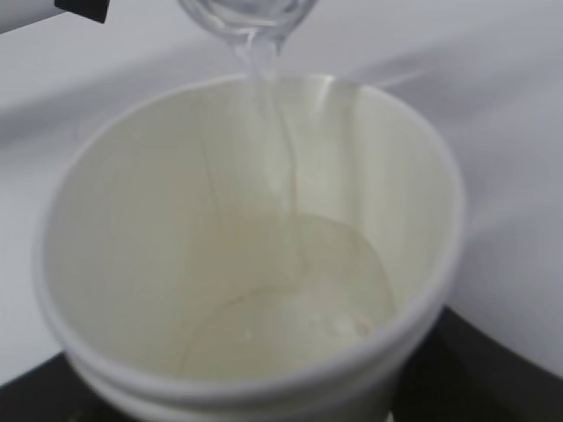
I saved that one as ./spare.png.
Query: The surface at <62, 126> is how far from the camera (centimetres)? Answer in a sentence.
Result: The camera depth at the surface at <62, 126> is 36.1 cm.
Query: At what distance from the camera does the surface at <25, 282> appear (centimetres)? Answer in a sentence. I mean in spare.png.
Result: The camera is separated from the surface at <25, 282> by 23.9 cm.
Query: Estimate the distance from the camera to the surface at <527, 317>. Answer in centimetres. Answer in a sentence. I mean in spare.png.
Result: The camera is separated from the surface at <527, 317> by 16.9 cm.
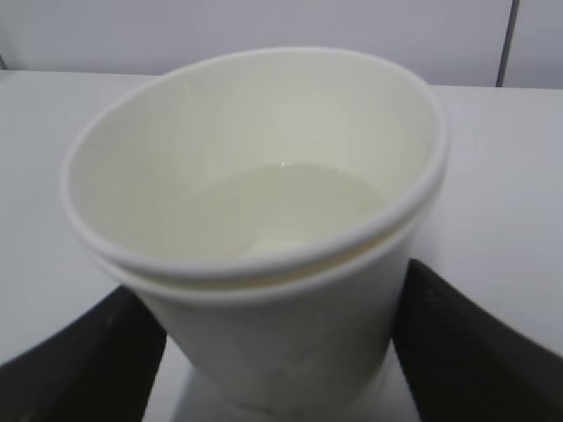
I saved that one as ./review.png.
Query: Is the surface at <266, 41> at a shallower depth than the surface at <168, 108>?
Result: no
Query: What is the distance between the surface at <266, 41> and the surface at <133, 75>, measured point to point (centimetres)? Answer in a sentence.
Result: The vector from the surface at <266, 41> to the surface at <133, 75> has a length of 11.9 cm.
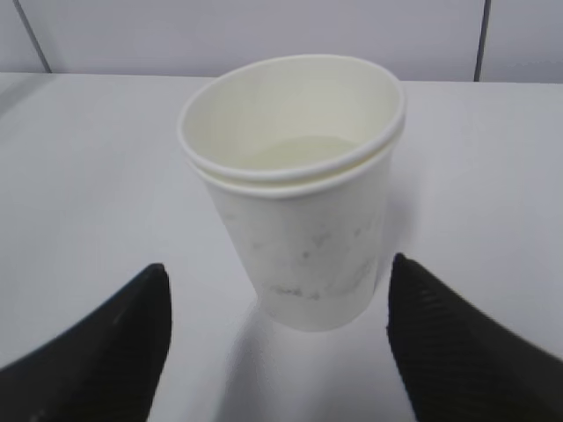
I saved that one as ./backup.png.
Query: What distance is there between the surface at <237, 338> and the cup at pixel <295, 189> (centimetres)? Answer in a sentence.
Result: Measured in 3D, the distance from the surface at <237, 338> to the cup at pixel <295, 189> is 8.8 cm.
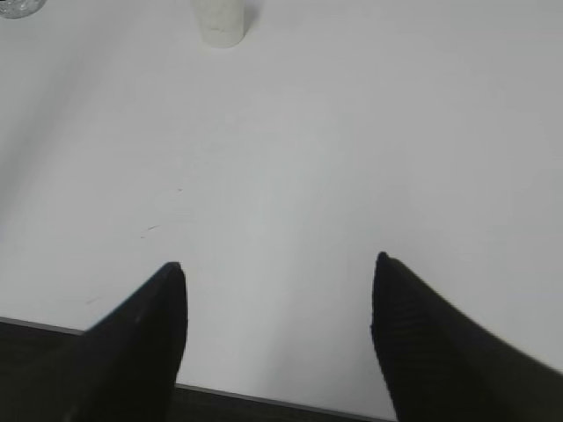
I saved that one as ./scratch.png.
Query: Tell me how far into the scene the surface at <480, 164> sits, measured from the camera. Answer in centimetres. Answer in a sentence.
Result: From the viewpoint of this photo, the surface at <480, 164> is 42.6 cm away.
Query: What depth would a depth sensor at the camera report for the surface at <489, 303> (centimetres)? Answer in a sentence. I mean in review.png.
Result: Along the camera's viewing axis, the surface at <489, 303> is 14.8 cm out.
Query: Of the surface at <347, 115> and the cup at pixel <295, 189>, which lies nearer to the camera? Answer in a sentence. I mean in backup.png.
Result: Of the surface at <347, 115> and the cup at pixel <295, 189>, the lower depth value goes to the cup at pixel <295, 189>.
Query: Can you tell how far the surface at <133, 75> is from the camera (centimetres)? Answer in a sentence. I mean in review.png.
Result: The camera is separated from the surface at <133, 75> by 34.6 cm.
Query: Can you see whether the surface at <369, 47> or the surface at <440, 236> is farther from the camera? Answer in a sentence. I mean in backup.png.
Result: Between the surface at <369, 47> and the surface at <440, 236>, the greater distance from the camera belongs to the surface at <369, 47>.
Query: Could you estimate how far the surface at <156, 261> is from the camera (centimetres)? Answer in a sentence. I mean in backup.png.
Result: The range from the camera to the surface at <156, 261> is 21.8 cm.
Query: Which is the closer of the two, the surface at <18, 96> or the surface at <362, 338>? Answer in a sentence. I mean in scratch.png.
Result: Between the surface at <362, 338> and the surface at <18, 96>, the nearer to the camera turns out to be the surface at <362, 338>.
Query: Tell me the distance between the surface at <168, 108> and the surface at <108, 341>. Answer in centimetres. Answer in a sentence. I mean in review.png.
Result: The estimated distance from the surface at <108, 341> to the surface at <168, 108> is 5.6 cm.
